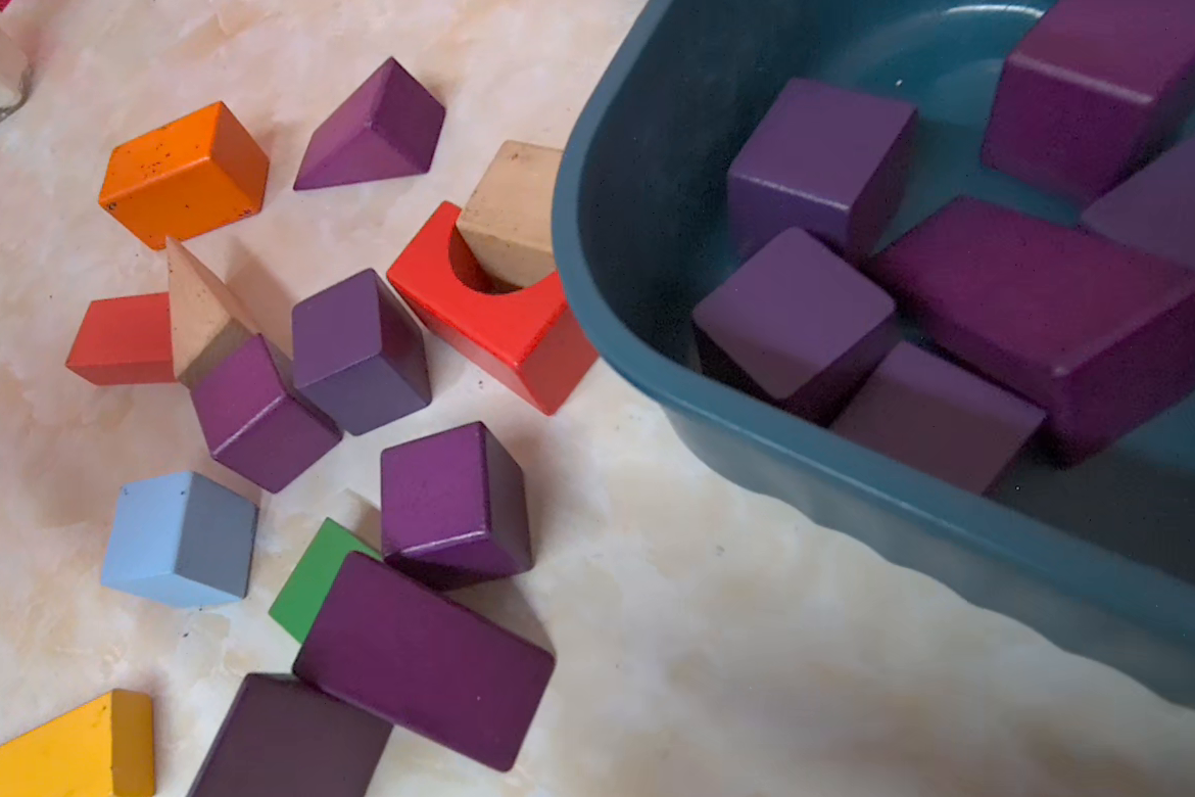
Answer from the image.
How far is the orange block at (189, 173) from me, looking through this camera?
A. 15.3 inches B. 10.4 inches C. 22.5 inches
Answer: B
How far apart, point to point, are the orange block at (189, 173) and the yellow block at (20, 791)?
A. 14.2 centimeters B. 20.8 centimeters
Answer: B
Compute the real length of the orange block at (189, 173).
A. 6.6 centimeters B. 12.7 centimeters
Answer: A
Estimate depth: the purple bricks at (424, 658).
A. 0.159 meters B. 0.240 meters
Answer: A
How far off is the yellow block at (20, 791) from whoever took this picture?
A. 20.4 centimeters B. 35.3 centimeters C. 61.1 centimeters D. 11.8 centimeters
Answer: A
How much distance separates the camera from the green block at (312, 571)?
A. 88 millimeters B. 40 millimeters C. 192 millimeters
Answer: C
